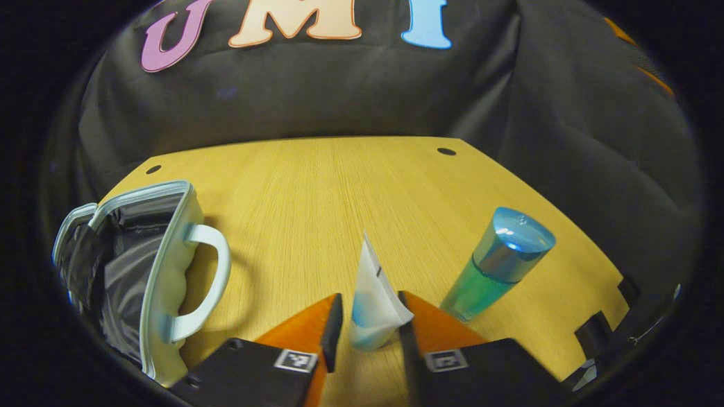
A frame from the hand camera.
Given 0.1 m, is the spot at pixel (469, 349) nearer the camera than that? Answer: Yep
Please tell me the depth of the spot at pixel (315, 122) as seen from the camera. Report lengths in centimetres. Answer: The camera is 59.1 cm from the spot at pixel (315, 122).
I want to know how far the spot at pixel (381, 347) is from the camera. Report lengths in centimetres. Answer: I'd say 15.6 cm.
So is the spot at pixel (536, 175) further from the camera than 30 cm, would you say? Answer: Yep
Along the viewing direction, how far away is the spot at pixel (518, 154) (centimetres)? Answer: That's 64.3 cm.
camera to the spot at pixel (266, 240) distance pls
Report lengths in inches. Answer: 10.6 in or so.
